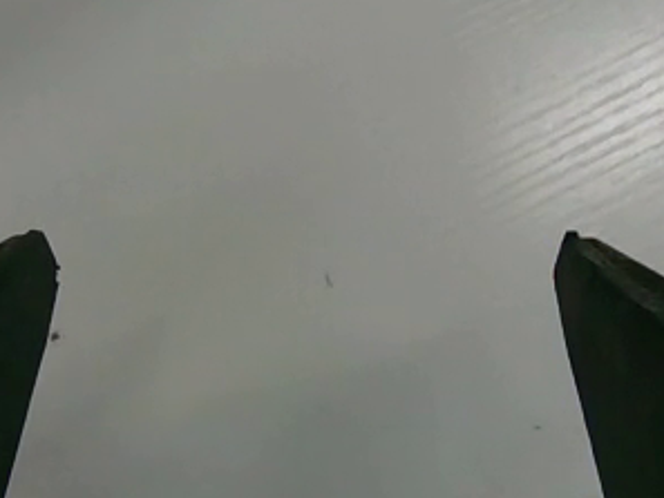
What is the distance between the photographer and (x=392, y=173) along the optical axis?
265mm

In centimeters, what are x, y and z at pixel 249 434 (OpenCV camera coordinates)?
(-2.4, 5.4, 26.8)

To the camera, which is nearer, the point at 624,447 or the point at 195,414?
the point at 624,447

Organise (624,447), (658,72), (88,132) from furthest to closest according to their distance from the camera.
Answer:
1. (88,132)
2. (658,72)
3. (624,447)

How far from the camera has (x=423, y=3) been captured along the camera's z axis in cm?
26.6

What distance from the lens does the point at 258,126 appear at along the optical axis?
27.1 cm

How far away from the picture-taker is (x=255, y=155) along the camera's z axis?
0.890ft

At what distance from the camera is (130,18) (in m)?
0.278

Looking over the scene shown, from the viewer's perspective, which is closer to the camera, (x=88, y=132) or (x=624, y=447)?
(x=624, y=447)

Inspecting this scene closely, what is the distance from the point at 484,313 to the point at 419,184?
0.043 metres

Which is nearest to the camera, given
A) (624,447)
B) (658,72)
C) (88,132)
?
(624,447)

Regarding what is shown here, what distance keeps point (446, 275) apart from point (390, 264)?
0.66 inches

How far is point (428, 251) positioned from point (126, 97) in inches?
4.23

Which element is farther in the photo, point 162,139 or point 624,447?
point 162,139

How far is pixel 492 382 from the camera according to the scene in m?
0.259

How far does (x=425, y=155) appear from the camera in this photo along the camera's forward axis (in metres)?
0.264

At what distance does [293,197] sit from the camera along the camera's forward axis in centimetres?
26.9

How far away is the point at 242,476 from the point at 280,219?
0.251 feet

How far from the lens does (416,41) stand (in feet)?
0.872

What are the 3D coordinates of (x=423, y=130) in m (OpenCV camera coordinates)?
(0.028, -0.036, 0.264)

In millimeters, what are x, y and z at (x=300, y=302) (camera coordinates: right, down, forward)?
(-9, 16, 268)

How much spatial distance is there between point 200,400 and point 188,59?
106 mm
